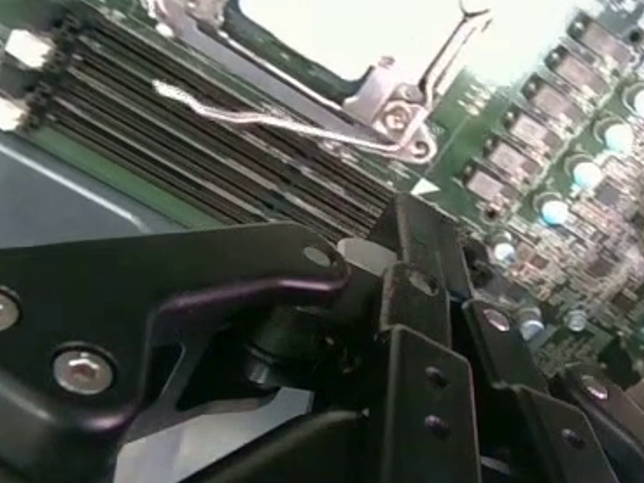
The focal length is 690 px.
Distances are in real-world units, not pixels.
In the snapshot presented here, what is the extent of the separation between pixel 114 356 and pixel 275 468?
0.069 ft

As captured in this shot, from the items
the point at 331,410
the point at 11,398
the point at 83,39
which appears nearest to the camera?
the point at 11,398

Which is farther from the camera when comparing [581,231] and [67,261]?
[581,231]

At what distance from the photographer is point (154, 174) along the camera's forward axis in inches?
8.69

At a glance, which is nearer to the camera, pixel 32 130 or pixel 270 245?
pixel 270 245

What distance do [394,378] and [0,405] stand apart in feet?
0.147

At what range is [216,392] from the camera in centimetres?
10.5

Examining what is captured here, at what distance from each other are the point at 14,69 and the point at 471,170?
0.436 ft

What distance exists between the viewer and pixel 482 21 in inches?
7.54

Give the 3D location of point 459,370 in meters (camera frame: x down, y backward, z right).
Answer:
(0.018, -0.096, 0.019)

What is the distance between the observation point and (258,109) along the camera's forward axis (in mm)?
210

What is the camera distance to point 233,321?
0.105m

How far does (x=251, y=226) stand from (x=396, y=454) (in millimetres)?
49

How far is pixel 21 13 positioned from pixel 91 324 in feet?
0.511

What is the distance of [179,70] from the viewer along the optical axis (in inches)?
8.09

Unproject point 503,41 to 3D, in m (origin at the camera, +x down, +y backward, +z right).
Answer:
(-0.057, -0.197, 0.052)

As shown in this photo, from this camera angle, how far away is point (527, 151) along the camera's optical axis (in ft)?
0.693

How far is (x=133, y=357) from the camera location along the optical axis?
0.076 metres

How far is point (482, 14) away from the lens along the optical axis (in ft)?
0.626

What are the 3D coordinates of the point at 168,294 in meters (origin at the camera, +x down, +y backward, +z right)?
(0.007, -0.088, -0.019)

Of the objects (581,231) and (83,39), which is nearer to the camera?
(83,39)

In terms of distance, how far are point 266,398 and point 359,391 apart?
0.066ft

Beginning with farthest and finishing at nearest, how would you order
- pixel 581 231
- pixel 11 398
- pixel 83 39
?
pixel 581 231 → pixel 83 39 → pixel 11 398
